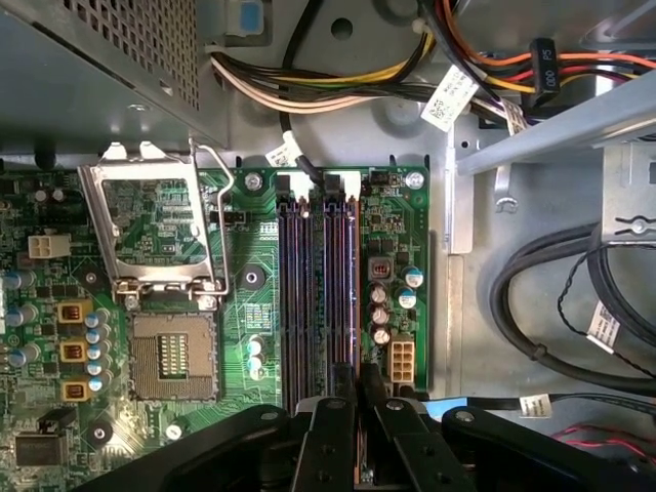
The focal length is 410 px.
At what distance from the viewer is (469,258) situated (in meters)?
0.20

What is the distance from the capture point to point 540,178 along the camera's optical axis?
0.19 metres

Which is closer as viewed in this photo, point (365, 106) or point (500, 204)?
point (500, 204)

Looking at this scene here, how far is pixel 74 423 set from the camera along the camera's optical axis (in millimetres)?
193

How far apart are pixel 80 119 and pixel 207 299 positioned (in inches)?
3.51

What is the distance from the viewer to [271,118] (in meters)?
0.19

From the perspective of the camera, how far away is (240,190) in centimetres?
18.3

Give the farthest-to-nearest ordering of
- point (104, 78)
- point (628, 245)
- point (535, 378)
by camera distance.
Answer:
point (535, 378) > point (628, 245) > point (104, 78)

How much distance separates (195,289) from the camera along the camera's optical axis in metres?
0.18

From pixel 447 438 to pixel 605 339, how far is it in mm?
132

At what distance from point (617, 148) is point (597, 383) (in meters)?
0.11

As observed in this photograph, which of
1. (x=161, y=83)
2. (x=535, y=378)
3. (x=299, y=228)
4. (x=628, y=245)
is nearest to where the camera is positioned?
(x=161, y=83)

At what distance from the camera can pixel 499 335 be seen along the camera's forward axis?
7.97 inches

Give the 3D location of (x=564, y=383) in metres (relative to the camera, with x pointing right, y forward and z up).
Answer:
(0.117, 0.200, -0.066)

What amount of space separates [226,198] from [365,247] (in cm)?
6.6

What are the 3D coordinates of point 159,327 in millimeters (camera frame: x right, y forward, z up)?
(-78, 186, -36)

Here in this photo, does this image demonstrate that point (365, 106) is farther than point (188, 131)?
Yes

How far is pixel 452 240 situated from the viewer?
0.19 meters

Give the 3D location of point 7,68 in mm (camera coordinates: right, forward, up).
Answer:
(-68, 84, 38)

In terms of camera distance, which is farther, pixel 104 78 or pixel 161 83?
pixel 161 83

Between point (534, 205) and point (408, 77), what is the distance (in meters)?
0.09

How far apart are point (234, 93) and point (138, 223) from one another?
7.5 cm

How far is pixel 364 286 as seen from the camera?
0.18 metres
